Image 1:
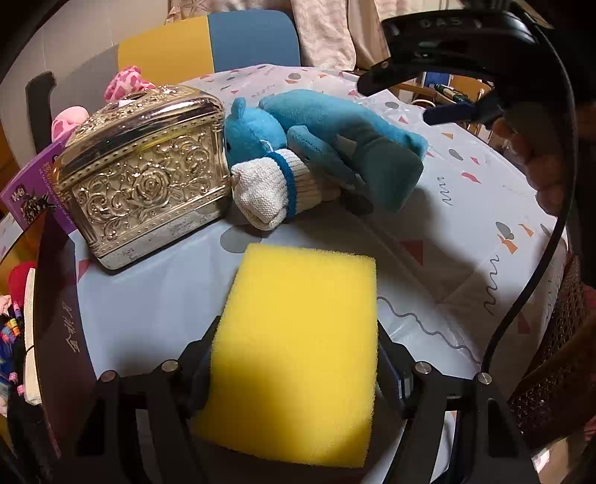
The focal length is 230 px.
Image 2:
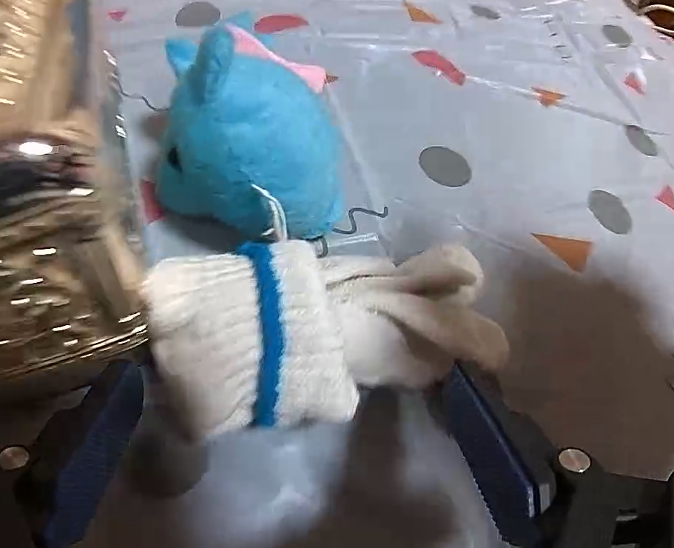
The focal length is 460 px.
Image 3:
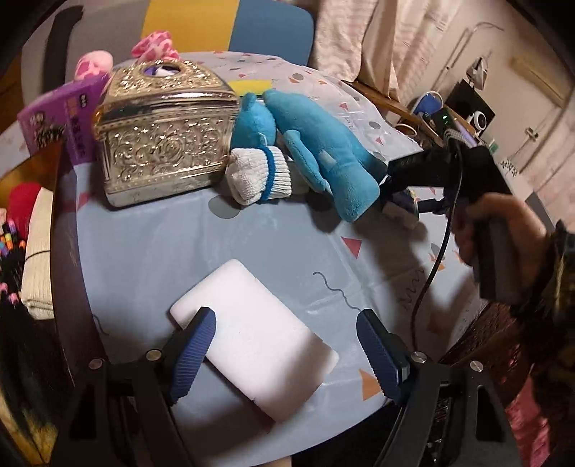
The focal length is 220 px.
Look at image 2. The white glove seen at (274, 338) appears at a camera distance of 113 mm.
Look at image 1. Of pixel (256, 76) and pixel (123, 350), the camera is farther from pixel (256, 76).
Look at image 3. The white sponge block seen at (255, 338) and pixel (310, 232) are 118 mm apart.
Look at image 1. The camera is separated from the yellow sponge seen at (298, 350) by 86 mm.
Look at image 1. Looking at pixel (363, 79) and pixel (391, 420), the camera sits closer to pixel (391, 420).
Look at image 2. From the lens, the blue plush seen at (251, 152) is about 131 mm away.
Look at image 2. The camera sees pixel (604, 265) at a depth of 196 mm.
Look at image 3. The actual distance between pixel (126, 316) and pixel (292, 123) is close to 244 mm.
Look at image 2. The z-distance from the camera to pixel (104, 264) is 94 mm.
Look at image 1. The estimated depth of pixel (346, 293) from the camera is 105 mm.
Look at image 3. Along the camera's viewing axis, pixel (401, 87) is 1020 mm out.
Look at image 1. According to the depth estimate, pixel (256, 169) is 151 mm from the camera.
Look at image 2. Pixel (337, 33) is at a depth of 266 mm.
